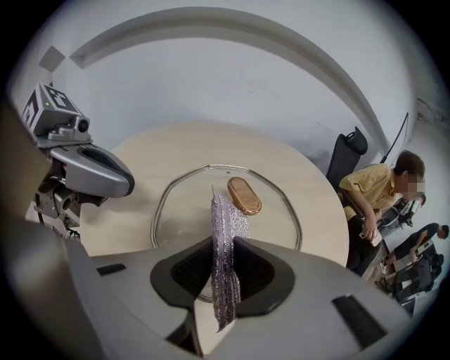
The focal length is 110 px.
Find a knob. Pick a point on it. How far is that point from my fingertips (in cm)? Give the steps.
Where the fingertips would meet: at (219, 229), depth ≈ 10.7 cm
Knob: at (244, 195), depth ≈ 16.7 cm
Ahead = object depth − fingertip depth = 16.7 − 10.7 = 6.0 cm
Right of the fingertips ≈ 3.6 cm
Down from the fingertips ≈ -2.9 cm
Distance = √(ahead² + right² + down²) = √(6.0² + 3.6² + (-2.9)²) = 7.6 cm
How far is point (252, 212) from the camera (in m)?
0.148
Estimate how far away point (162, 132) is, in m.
0.473
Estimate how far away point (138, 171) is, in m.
0.251
